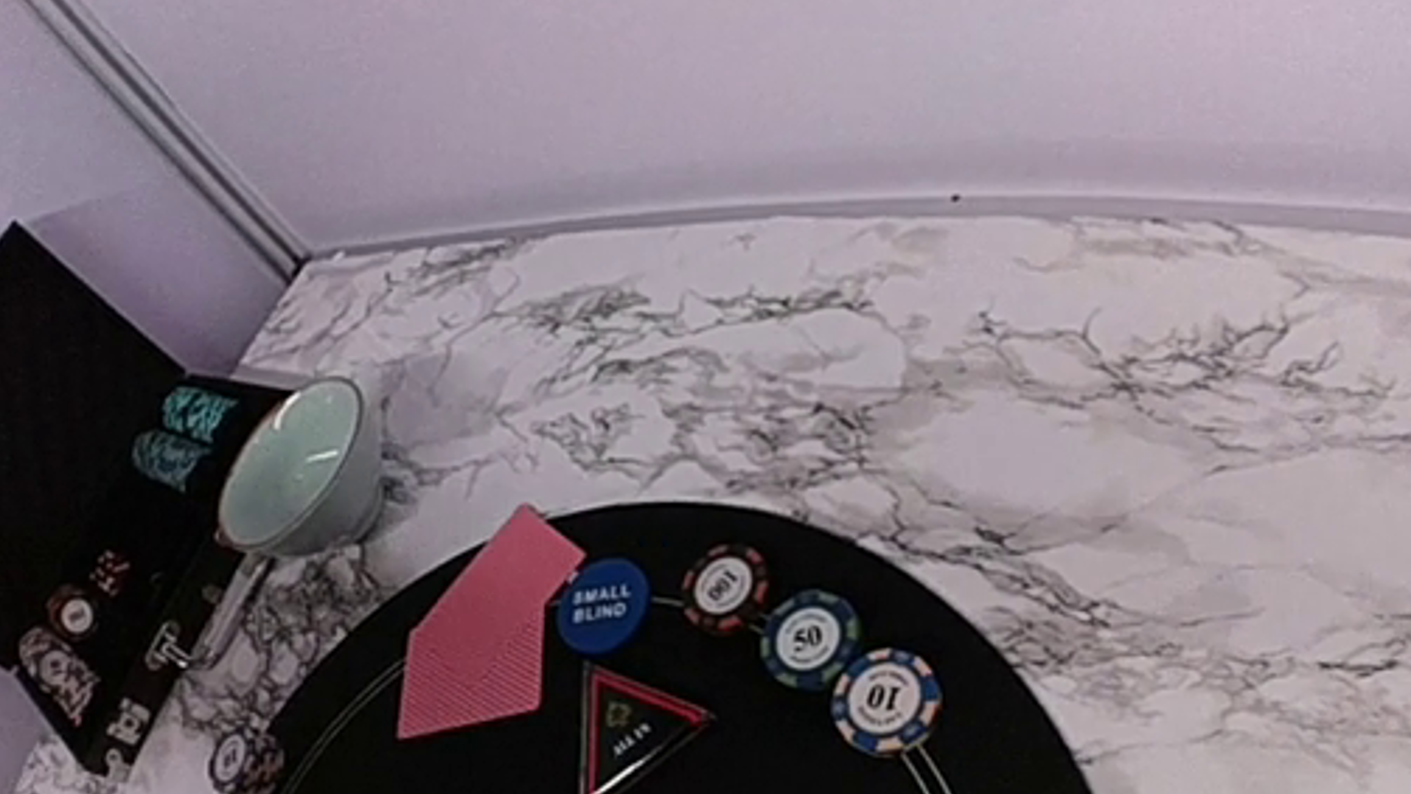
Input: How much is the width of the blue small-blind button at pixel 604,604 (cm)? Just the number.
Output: 5.0
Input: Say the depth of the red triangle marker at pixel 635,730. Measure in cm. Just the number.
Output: 39.8
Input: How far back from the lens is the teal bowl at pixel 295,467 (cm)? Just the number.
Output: 55.6
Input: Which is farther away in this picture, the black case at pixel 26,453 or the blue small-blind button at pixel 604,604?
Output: black case
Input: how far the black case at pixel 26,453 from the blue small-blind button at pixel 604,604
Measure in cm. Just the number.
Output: 55.3
